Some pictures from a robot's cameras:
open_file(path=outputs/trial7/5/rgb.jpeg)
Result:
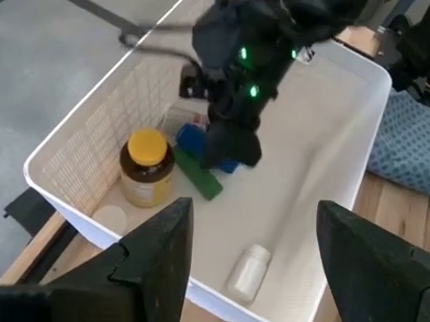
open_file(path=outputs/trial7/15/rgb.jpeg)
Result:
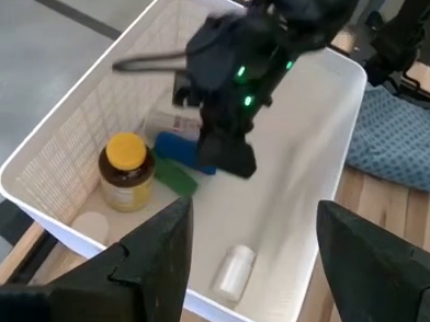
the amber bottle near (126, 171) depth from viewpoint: 18 in
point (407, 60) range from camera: 26 in
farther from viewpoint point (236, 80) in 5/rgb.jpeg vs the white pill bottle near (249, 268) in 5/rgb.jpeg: the white pill bottle near (249, 268) in 5/rgb.jpeg
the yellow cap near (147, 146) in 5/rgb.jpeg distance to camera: 18 in
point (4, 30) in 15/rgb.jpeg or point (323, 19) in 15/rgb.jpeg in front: point (323, 19) in 15/rgb.jpeg
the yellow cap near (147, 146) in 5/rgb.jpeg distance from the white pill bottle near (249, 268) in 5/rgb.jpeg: 9 in
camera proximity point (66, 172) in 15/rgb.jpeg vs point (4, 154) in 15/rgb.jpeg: point (66, 172) in 15/rgb.jpeg
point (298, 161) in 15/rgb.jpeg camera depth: 23 in
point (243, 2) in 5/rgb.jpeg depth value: 13 in
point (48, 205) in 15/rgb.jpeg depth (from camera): 17 in
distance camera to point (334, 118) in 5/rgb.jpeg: 22 in
